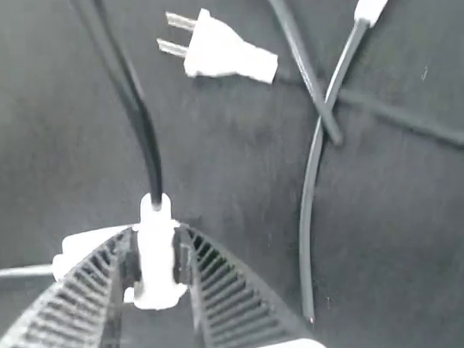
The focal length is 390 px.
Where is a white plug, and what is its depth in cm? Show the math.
Location: (216, 52)
Edge pixels: (201, 75), (231, 28)
Apparent size = √((231 - 201)² + (75 - 28)²) = 56 px
Physical size ≈ 2.3 cm
Distance = focal length · physical size / apparent size = 390 · 2.3 / 56 = 16.0 cm
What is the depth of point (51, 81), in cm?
18.8
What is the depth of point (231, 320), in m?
0.088
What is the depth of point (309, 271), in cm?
16.1
